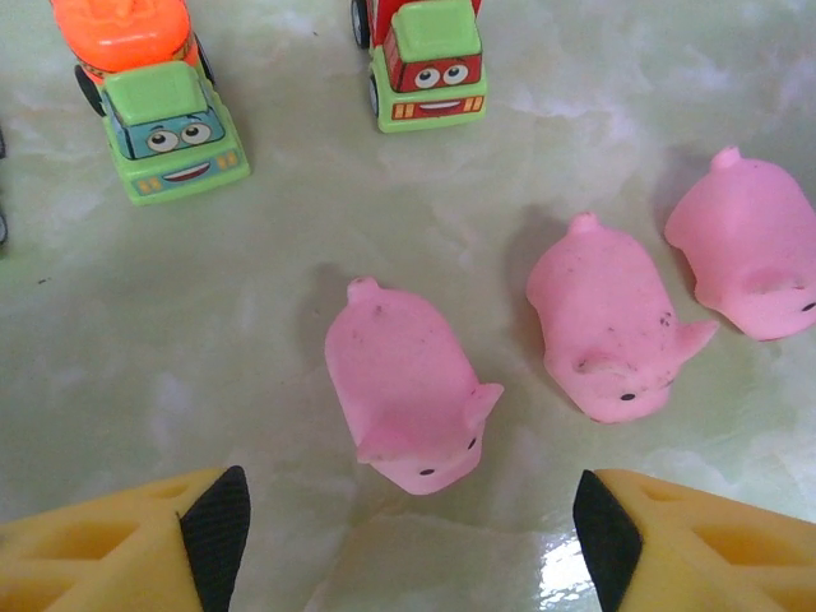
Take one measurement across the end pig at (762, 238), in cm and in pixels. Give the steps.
Actual size ≈ 3.6 cm
Edge pixels: (714, 310), (799, 186)
Size in the image = √((799 - 714)² + (310 - 186)²) = 150 px
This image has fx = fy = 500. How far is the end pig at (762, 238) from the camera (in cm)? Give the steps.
Distance from the camera = focal length × actual size / size in the image = 500 × 3.6 / 150 = 12.0 cm
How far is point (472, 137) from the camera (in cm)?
14.3
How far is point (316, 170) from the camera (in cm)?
13.6
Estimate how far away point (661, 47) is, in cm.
15.5
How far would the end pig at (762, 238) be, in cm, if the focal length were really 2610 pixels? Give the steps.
Distance from the camera = focal length × actual size / size in the image = 2610 × 3.6 / 150 = 62.6 cm
